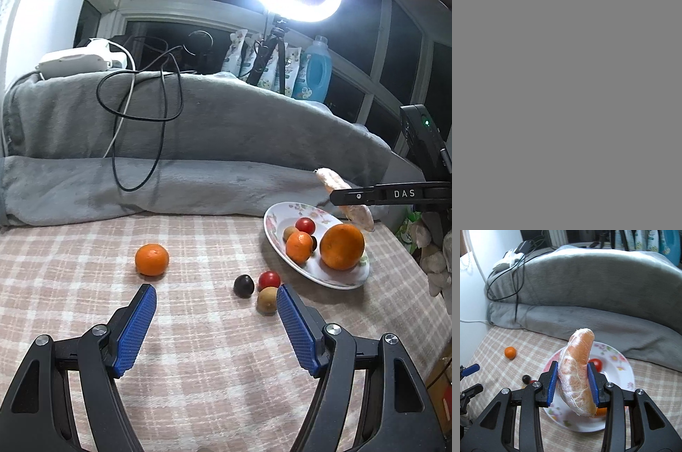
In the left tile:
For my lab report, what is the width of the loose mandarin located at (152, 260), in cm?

roughly 3.6 centimeters

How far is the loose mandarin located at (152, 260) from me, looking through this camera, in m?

Somewhere near 0.206 meters.

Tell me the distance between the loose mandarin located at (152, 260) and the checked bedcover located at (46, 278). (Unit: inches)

It's about 5.1 inches.

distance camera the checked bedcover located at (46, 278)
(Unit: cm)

It's about 17.9 centimeters away.

